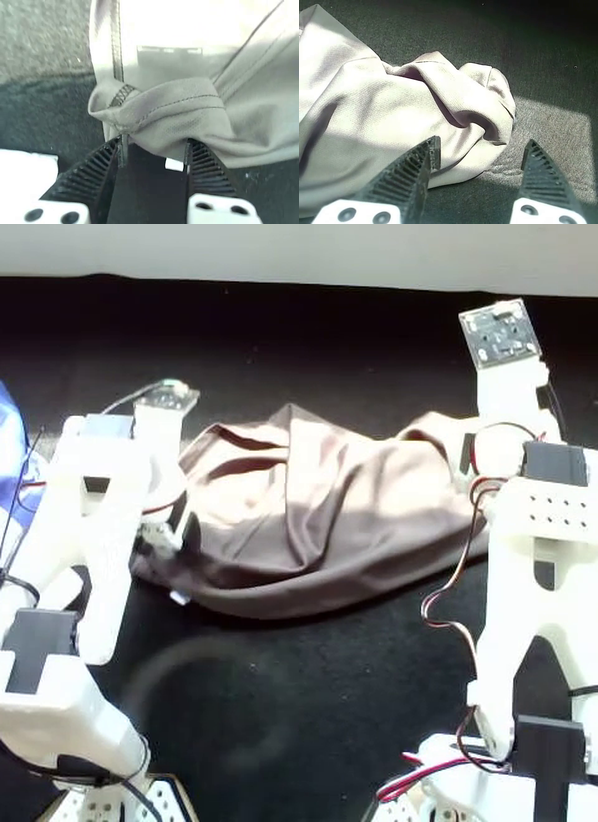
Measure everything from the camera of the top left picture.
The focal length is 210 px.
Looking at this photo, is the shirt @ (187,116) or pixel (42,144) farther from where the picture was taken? Pixel (42,144)
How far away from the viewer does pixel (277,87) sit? 140 mm
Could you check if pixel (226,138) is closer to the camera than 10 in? Yep
